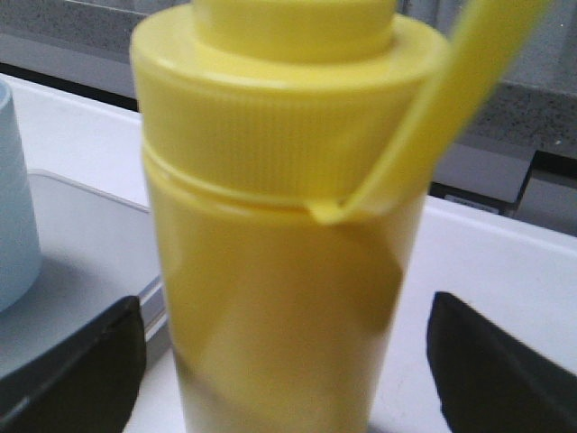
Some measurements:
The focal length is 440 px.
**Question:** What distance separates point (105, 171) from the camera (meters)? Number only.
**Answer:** 0.367

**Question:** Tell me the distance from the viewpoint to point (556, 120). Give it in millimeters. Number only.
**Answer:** 276

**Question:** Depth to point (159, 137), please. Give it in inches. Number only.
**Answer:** 3.0

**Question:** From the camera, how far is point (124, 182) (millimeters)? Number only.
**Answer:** 354

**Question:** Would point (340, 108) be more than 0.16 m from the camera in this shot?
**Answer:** no

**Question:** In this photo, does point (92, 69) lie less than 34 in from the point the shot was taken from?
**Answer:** yes

